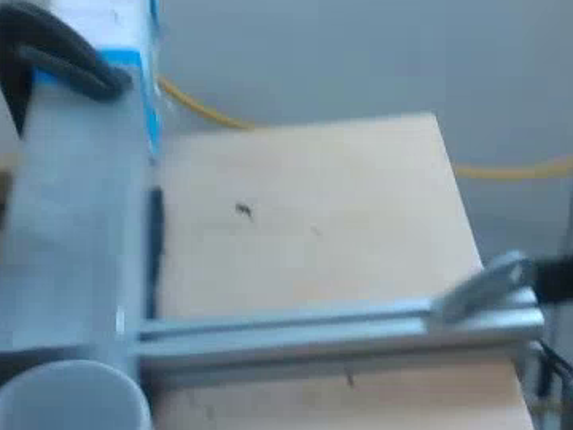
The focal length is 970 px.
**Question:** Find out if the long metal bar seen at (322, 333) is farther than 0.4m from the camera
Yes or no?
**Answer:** yes

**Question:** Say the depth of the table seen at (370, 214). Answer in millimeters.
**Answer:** That's 697mm.

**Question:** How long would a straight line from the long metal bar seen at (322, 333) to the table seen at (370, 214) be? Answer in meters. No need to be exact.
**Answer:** Somewhere around 0.15m.

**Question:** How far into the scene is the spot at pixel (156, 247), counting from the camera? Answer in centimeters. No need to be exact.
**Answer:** Approximately 67cm.

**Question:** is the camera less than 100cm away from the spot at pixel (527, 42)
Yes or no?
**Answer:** no

